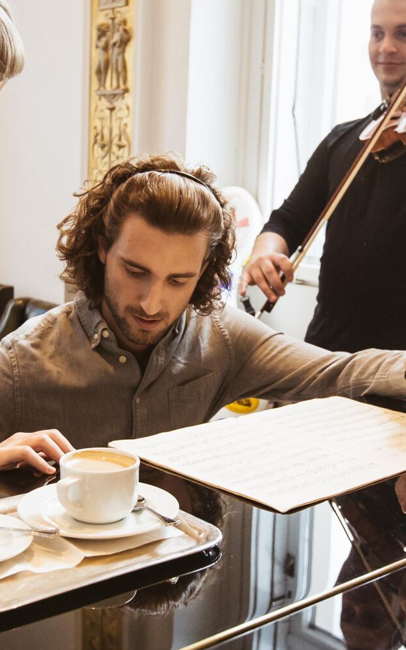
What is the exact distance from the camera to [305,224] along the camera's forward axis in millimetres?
2558

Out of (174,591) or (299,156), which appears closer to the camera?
(174,591)

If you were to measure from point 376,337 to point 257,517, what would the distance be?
4.58 feet

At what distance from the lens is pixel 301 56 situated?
356 centimetres

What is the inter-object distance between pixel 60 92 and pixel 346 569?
3.42 meters

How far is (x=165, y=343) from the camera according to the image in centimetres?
165

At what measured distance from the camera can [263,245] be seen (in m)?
2.41

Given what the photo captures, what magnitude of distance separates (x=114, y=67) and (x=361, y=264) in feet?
5.72

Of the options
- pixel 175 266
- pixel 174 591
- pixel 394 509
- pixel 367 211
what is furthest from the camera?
pixel 367 211

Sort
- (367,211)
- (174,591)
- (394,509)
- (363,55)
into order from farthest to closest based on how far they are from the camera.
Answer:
(363,55) > (367,211) > (394,509) > (174,591)

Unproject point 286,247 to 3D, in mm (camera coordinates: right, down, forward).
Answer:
(238, -220, 2467)

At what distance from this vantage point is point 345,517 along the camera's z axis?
1.03m

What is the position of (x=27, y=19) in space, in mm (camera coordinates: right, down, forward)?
(-826, -1437, 4087)

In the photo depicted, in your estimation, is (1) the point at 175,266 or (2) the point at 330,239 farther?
(2) the point at 330,239

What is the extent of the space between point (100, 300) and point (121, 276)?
3.7 inches

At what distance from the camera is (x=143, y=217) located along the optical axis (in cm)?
162

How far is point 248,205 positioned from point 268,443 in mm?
2312

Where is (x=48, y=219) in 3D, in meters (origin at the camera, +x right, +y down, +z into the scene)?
(-0.72, -0.49, 4.09)

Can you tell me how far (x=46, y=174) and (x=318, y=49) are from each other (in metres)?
1.40

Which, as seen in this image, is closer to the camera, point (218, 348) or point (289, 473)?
point (289, 473)

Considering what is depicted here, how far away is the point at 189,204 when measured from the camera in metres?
1.63

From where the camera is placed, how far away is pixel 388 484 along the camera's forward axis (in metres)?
1.14

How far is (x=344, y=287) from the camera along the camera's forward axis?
7.82 ft
